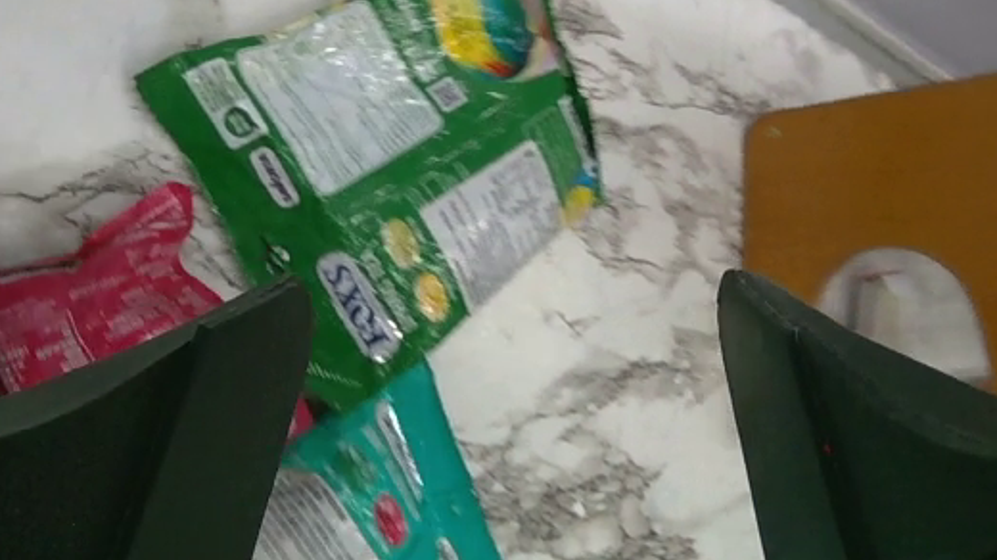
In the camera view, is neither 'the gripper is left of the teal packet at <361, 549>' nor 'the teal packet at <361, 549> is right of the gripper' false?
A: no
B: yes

A

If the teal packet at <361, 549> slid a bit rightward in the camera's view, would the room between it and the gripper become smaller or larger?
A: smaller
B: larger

A

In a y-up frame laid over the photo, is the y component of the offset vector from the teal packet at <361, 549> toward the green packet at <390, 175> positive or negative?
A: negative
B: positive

B

